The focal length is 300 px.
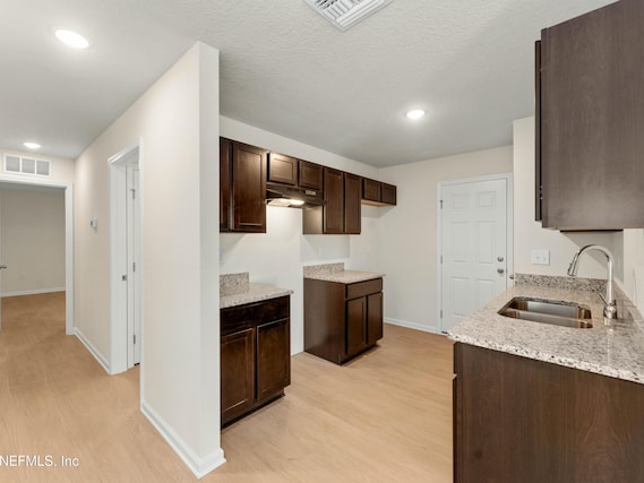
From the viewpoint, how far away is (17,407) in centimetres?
232

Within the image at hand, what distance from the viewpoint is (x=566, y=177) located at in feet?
3.84

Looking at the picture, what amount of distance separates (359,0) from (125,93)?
191 centimetres

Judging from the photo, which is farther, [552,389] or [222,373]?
[222,373]

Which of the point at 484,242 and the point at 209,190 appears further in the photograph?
the point at 484,242

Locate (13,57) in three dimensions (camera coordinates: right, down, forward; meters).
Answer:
(-1.90, -1.13, 1.79)

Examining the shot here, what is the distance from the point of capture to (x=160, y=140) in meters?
2.06

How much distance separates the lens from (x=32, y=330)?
165 inches

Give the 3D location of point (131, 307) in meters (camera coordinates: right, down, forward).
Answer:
(-1.96, 0.67, 3.02)

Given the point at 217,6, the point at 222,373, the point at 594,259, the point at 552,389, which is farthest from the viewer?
the point at 594,259

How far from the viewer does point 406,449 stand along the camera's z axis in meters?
1.96

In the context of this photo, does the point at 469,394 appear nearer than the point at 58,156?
Yes

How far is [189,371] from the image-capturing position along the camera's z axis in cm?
179

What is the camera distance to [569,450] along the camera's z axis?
1.11 m

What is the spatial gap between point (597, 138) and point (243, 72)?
1.96 metres

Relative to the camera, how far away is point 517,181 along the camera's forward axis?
2862mm

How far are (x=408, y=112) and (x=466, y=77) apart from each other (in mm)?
650

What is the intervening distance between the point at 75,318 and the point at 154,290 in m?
3.00

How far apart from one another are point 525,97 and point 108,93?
10.8 ft

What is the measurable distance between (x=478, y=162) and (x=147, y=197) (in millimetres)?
3836

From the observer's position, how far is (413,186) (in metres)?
4.51

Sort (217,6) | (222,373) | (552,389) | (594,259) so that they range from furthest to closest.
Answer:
(594,259) → (222,373) → (217,6) → (552,389)

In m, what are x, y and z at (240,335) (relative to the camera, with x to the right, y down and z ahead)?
(-0.60, 0.69, 2.18)
